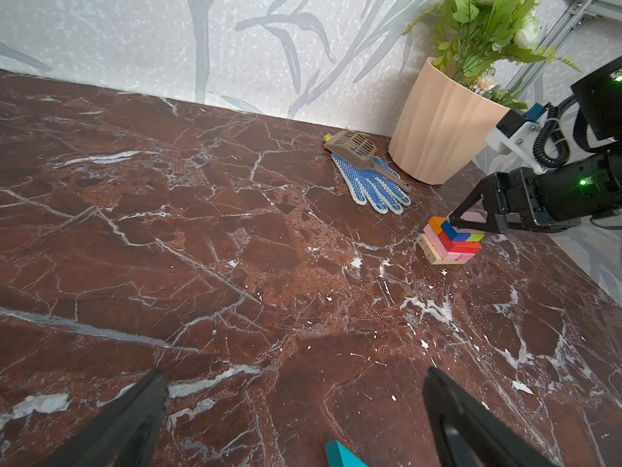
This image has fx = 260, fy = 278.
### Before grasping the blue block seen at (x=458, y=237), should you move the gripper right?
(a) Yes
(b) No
(a)

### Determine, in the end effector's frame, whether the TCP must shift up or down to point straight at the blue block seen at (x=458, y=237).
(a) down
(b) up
(a)

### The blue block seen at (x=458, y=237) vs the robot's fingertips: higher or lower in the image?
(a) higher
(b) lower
(a)

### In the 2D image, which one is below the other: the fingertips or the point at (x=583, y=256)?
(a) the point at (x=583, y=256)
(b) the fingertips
(b)

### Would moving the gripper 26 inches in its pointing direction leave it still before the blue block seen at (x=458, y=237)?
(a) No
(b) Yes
(a)

